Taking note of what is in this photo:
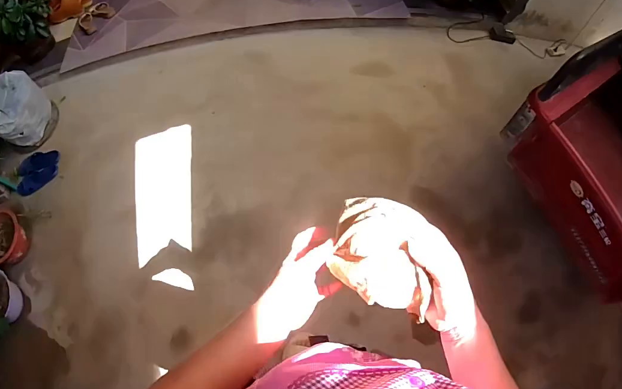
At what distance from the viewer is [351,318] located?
1212mm

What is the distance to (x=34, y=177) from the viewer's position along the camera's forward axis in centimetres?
137.6

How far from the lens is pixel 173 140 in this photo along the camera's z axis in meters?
1.496

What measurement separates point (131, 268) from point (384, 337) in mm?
967

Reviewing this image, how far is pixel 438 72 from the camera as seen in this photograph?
170.1 centimetres

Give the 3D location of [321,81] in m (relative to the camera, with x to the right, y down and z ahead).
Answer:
(0.054, -0.559, 1.761)

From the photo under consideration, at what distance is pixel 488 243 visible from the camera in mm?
1400

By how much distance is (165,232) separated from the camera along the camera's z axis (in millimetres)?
1349

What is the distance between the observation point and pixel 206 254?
1.336 metres

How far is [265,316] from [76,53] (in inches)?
74.69

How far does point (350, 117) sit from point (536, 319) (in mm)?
1202

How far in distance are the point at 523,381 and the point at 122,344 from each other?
5.413 ft

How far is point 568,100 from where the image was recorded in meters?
0.966

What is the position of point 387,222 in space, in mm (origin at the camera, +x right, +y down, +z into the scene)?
(83, 29, 395)

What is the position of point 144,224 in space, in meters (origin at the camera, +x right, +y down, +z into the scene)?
(-0.658, 0.107, 1.353)

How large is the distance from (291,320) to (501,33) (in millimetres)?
2037

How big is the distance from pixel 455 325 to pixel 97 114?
1.819 meters

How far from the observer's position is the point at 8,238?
1.210 meters
